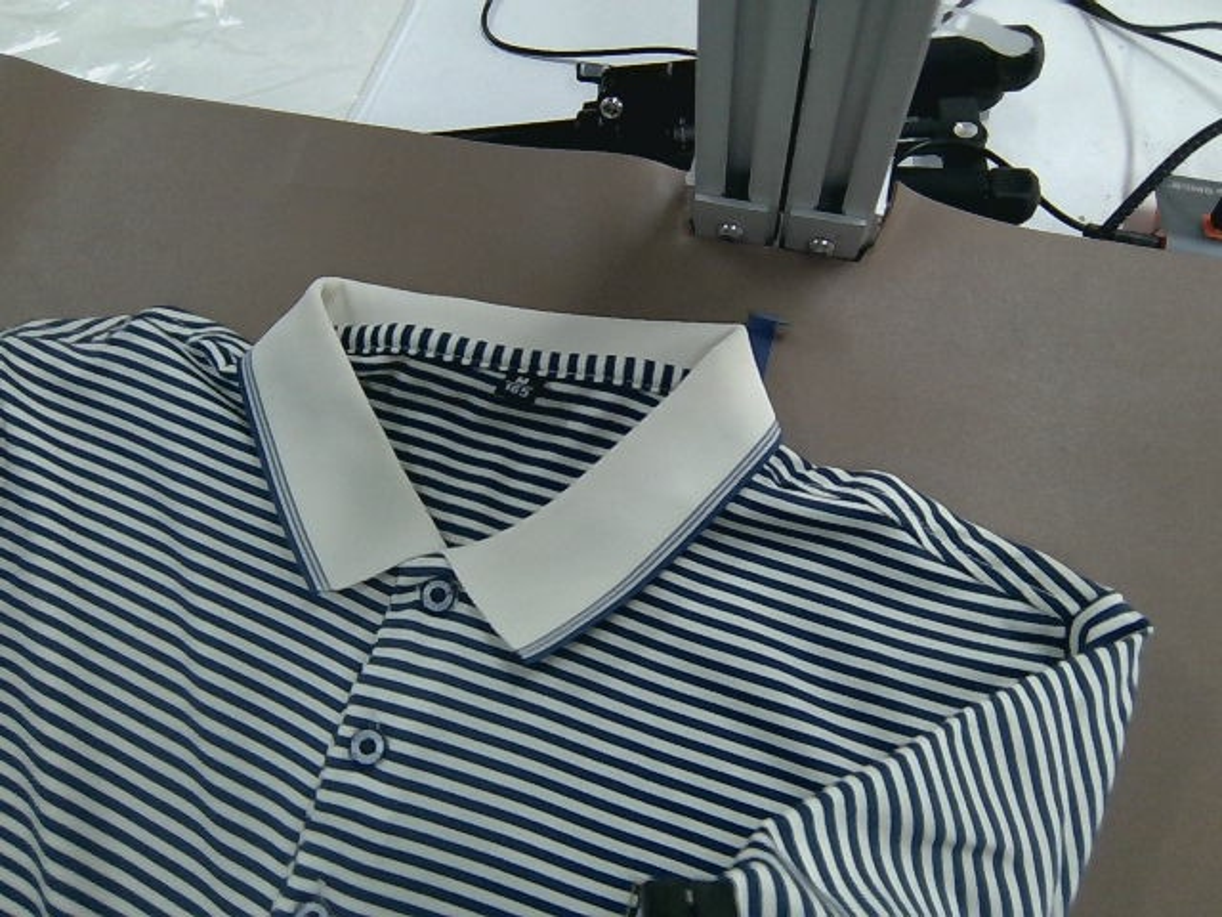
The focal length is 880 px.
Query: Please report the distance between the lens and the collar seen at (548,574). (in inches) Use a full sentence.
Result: The collar seen at (548,574) lies at roughly 11.2 inches from the camera.
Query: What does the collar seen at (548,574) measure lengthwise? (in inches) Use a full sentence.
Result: Based on the photo, the length of the collar seen at (548,574) is estimated at 6.3 inches.
